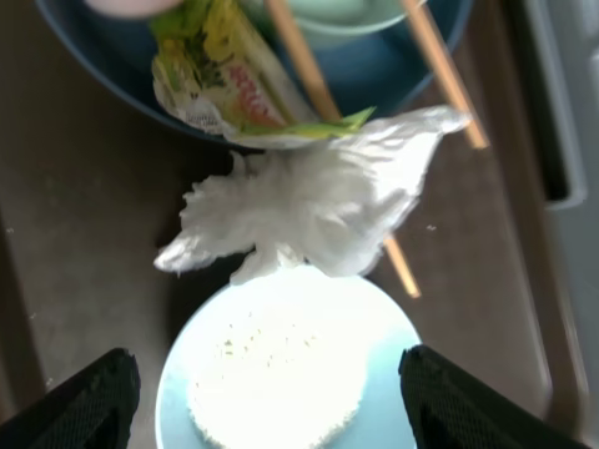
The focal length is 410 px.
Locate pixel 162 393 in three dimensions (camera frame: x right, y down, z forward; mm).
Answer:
(-56, 69, 162)

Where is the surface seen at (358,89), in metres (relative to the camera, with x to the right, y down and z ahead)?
(0.029, -0.066, 0.202)

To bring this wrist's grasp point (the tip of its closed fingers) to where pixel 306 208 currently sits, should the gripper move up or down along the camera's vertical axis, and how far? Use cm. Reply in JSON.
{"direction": "up", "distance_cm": 4.0}

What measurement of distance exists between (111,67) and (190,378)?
0.148 m

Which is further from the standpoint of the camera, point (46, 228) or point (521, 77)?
point (521, 77)

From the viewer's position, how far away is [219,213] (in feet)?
0.611

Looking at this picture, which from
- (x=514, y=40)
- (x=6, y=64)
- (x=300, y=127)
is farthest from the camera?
(x=514, y=40)

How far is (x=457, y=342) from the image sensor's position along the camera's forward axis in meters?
0.247

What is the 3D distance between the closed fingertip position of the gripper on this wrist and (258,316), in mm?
111

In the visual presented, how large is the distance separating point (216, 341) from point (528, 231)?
19.6 cm

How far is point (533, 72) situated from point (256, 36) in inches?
6.34

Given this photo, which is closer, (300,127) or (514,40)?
(300,127)

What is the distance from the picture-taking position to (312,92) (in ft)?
0.551

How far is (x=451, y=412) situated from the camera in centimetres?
7.5

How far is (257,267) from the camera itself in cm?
16.5

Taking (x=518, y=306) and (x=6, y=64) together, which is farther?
(x=518, y=306)

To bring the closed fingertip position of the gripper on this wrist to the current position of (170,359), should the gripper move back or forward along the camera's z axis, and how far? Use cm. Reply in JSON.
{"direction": "forward", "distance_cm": 6.8}

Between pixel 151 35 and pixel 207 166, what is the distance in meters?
0.071

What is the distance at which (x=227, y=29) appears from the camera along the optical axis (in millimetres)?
187

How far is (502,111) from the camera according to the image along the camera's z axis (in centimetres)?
25.3

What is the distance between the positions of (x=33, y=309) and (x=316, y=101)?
0.165 m

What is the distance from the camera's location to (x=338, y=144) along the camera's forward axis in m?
0.160

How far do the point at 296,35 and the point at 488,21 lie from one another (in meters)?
0.148

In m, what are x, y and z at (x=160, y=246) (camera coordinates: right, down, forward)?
(-0.072, 0.011, 0.203)

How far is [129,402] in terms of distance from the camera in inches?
3.46

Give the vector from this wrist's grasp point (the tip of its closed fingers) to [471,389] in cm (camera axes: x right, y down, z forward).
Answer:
(3.9, -0.5, -2.2)

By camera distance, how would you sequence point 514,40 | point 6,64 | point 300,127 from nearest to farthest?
1. point 300,127
2. point 6,64
3. point 514,40
